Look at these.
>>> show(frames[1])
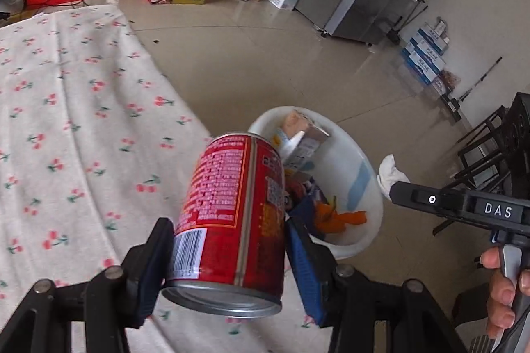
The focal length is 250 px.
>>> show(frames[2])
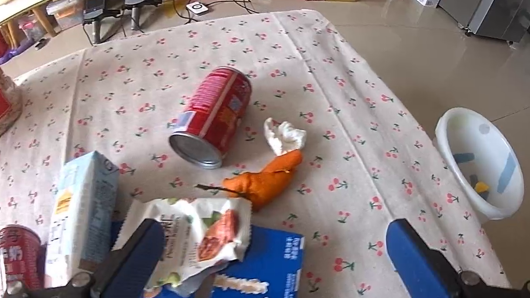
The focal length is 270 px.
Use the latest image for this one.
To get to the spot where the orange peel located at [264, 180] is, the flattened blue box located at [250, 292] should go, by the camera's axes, 8 mm to the right, 74 mm up and 53 mm forward.
